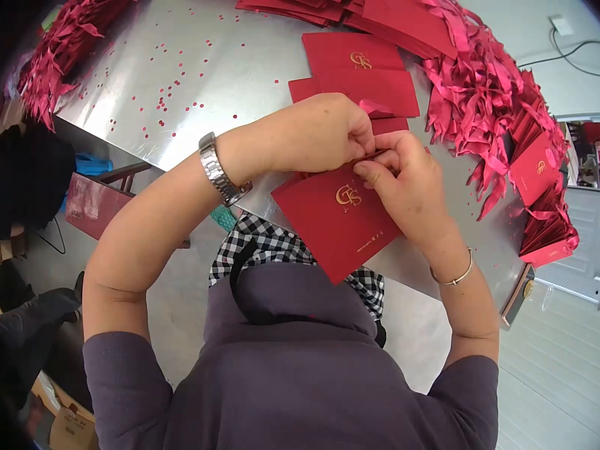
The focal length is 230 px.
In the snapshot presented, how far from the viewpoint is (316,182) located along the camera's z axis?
23.8cm

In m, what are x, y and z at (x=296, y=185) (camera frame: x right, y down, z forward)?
(-0.004, -0.040, 0.233)

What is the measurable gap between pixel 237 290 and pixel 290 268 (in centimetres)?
9.2

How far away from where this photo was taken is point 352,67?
242mm

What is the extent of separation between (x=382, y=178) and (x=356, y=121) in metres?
0.06

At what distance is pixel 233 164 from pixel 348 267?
0.624 feet

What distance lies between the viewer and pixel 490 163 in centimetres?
28.7

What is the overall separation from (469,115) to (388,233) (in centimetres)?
22.4

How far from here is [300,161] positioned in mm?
161

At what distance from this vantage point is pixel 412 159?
17.7 cm

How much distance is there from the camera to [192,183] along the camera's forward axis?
14.4 centimetres

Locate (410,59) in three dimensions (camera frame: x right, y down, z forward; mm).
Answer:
(163, -262, 258)

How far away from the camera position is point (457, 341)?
0.778 ft

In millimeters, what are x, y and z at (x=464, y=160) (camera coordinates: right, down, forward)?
(265, -110, 294)

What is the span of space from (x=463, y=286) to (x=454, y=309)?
0.05m

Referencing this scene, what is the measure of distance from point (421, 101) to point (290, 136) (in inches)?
10.37

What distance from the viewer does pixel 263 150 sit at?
0.15 meters

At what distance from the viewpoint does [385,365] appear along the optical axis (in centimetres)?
19.2
